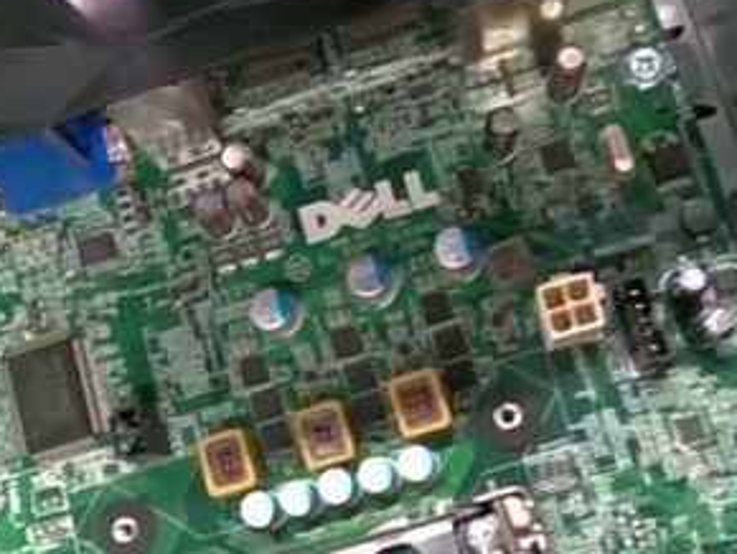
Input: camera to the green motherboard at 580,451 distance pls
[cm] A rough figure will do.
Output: The distance between the lens and the green motherboard at 580,451 is 18 centimetres.
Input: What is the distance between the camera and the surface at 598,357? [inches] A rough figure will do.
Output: The surface at 598,357 has a depth from the camera of 7 inches.
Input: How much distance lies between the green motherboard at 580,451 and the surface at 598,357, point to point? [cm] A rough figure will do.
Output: Between the green motherboard at 580,451 and the surface at 598,357, the distance is 2 centimetres.
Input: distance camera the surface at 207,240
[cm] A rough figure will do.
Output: The range from the camera to the surface at 207,240 is 20 centimetres.
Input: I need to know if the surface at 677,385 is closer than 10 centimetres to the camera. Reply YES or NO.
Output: NO
